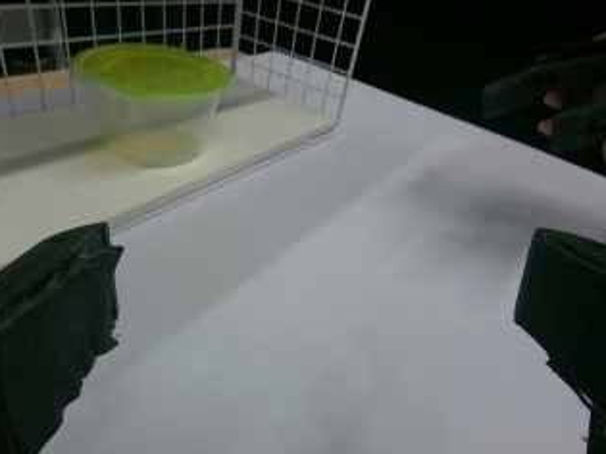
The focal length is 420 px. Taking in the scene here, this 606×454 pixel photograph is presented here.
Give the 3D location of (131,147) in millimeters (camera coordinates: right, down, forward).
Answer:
(-121, -56, 287)

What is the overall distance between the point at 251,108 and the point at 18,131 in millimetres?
211

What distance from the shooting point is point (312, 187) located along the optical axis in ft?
1.160

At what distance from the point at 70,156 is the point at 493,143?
46.6cm

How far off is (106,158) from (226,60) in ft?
1.192

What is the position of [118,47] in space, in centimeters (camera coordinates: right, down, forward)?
(-14.3, -13.9, 31.2)

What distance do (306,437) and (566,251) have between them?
0.140 m

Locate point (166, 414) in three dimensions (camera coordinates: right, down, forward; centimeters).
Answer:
(-5.8, 8.0, 17.4)

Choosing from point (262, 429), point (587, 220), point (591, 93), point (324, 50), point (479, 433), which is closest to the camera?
point (262, 429)

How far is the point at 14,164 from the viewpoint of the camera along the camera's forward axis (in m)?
0.267

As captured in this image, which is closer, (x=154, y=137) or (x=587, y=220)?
(x=154, y=137)

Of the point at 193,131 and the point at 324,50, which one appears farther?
the point at 324,50

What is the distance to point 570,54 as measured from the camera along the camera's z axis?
32.1 centimetres

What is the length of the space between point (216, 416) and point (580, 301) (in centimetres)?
15.0

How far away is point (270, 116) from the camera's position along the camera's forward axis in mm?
419

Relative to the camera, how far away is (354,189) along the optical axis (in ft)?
1.193

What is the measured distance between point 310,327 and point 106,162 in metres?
0.188

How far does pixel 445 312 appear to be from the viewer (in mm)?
263

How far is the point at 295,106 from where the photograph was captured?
45.4cm

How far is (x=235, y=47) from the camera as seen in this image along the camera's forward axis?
0.494 meters

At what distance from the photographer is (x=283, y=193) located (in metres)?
0.337

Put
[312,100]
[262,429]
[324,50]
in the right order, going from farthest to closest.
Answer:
[324,50], [312,100], [262,429]

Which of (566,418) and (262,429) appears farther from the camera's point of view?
(566,418)
